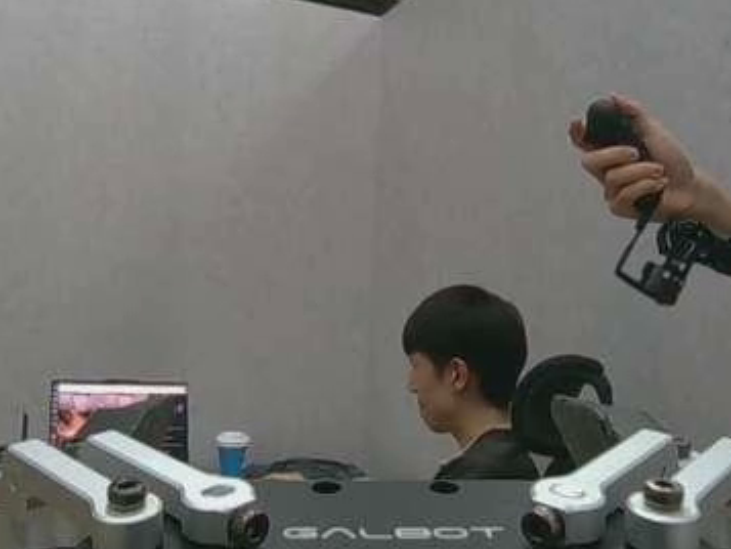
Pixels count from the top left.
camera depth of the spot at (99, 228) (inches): 86.8
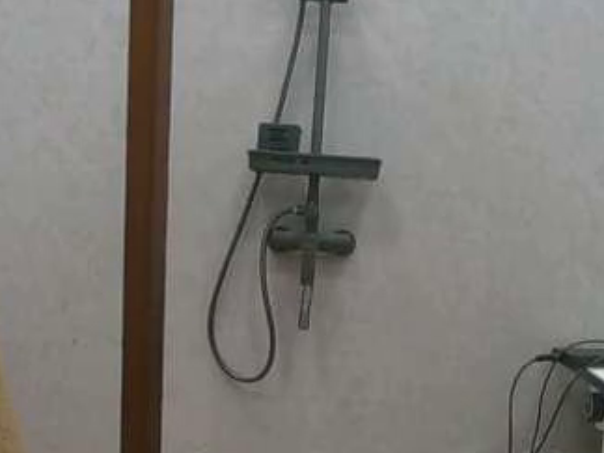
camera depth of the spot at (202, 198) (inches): 66.7
